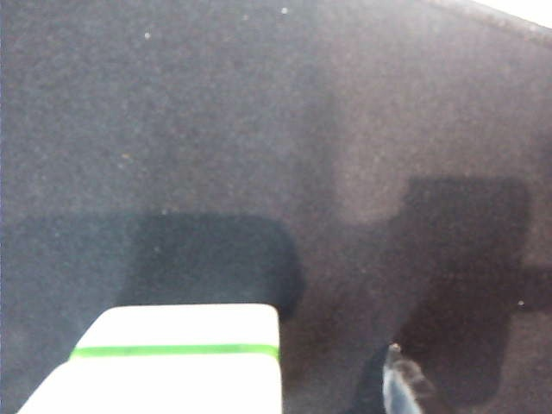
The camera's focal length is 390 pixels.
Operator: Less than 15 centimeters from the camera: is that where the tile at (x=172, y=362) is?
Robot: yep
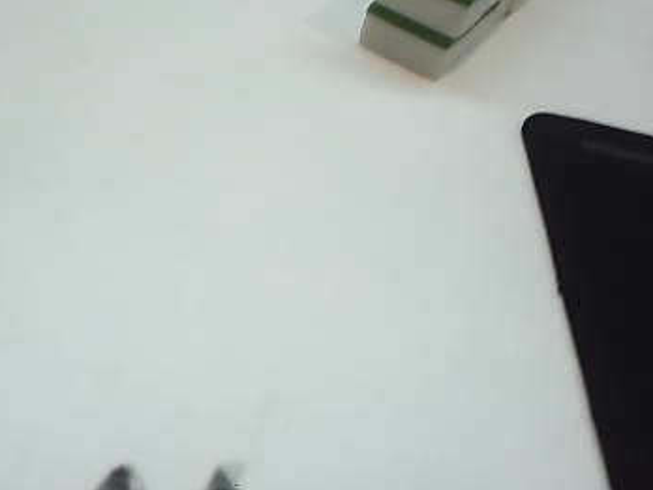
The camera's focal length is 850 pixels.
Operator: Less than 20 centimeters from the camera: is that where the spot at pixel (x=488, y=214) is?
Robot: nope
